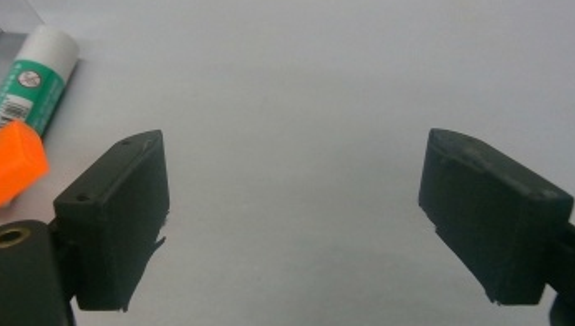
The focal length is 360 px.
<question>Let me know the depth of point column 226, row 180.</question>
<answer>Around 16.6 cm.</answer>
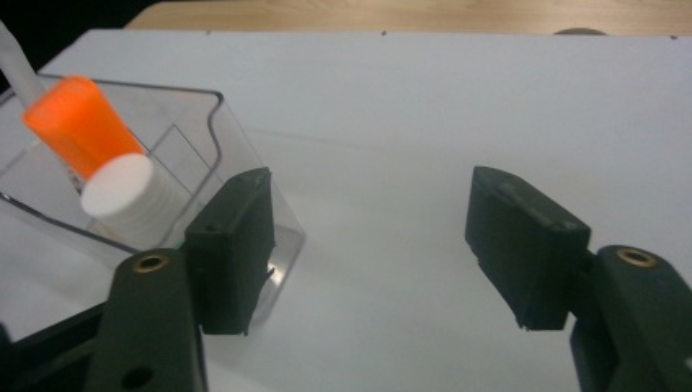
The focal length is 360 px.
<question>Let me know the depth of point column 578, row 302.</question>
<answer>Around 7.2 cm.</answer>
